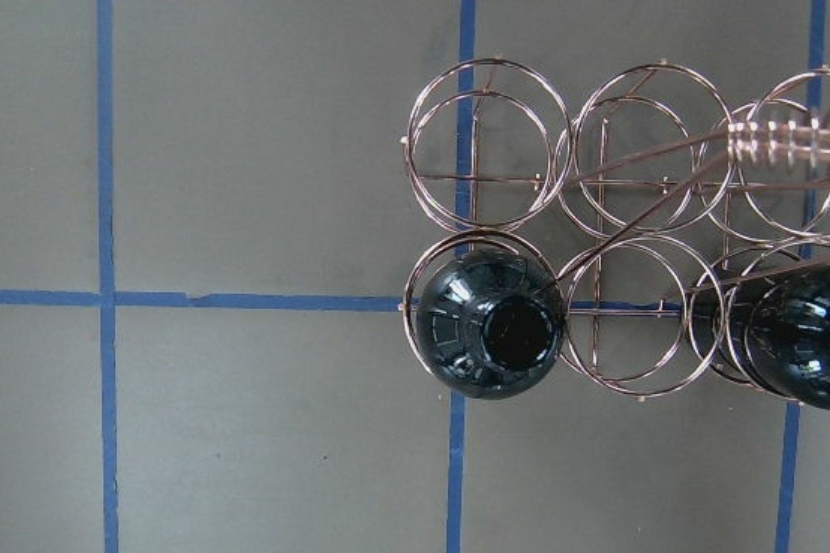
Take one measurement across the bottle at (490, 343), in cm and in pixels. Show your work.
Physical size ≈ 7.0 cm
Edges: (490, 249), (490, 397)
Size in the image = 397 − 249 = 148 px
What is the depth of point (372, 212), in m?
0.473
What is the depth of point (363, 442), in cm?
48.9
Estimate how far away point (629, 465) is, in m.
0.493
